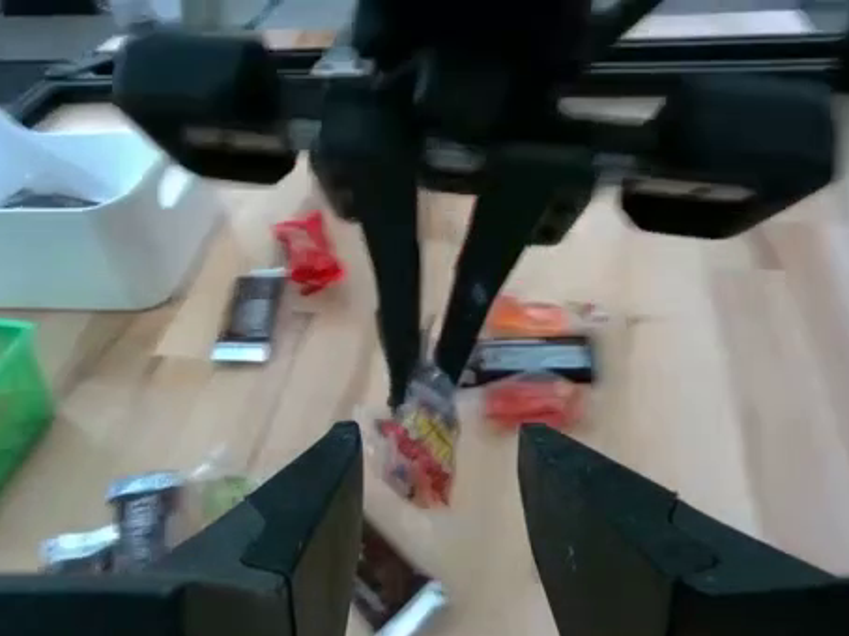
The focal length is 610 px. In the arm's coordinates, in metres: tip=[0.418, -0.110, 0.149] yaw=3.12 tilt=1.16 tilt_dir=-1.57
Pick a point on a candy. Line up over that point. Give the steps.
Candy: pixel (421, 446)
Spot straight below the gripper: below the image
Offset right in the image ≈ -0.004 m
Offset up in the image ≈ 0.025 m
Image right, in the arm's axes = (cos(yaw), sin(yaw)) = (cos(3.12), sin(3.12)) = (-1.000, 0.022)
Image up, in the arm's axes = (-sin(yaw), cos(yaw)) = (-0.022, -1.000)
Move = offset right · image right + offset up · image up = -0.004 · (-1.000, 0.022) + 0.025 · (-0.022, -1.000) = (0.003, -0.025) m
Target = tip + move = (0.418, -0.110) + (0.003, -0.025) = (0.421, -0.135) m
Distance to move = √(0.003² + (-0.025)²) = 0.025 m
Lined up already (within 0.02 m)? 0.025 ≥ 0.02, so no
